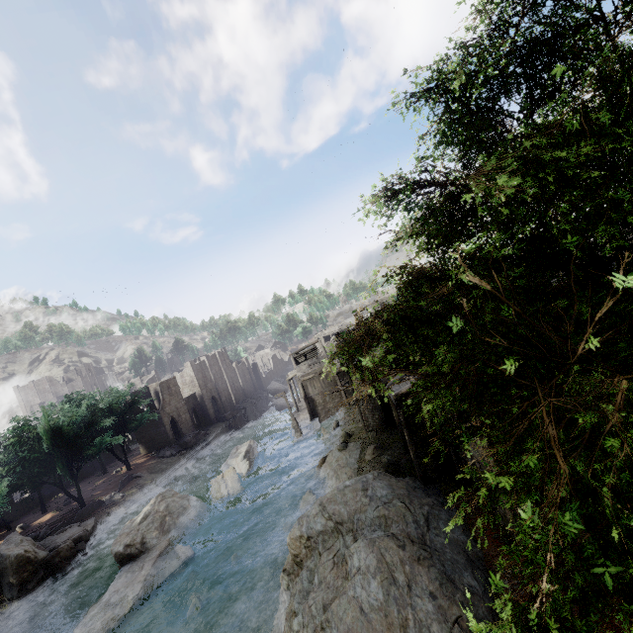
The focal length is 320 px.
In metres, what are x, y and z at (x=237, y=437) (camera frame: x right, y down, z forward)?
(-12.38, 19.08, 49.84)

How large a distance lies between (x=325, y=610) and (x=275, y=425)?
4016 centimetres

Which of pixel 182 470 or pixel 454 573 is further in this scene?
pixel 182 470

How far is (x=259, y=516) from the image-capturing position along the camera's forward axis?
81.0ft

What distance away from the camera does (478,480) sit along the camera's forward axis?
14.1 m

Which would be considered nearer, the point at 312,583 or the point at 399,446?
the point at 312,583

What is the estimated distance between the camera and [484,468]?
12.5 meters

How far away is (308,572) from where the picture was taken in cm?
1325

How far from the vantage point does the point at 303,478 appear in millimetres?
27594

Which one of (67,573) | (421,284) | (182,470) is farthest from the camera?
(182,470)

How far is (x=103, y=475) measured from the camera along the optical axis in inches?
1789

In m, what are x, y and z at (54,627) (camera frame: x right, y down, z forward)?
(-16.27, 19.35, 19.69)

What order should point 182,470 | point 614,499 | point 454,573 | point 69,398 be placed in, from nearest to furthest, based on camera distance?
point 614,499
point 454,573
point 182,470
point 69,398

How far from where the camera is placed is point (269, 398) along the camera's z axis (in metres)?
73.2

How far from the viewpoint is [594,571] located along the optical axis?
2.29 metres

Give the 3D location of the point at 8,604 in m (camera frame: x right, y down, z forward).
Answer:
(-21.72, 20.33, 22.31)

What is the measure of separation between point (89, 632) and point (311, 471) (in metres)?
16.5

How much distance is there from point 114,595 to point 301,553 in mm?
13917

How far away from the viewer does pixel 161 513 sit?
26.0 meters

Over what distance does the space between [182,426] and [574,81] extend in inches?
2316

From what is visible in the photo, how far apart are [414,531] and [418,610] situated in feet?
10.4

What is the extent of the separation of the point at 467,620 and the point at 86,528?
3521 centimetres

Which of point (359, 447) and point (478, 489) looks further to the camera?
point (359, 447)
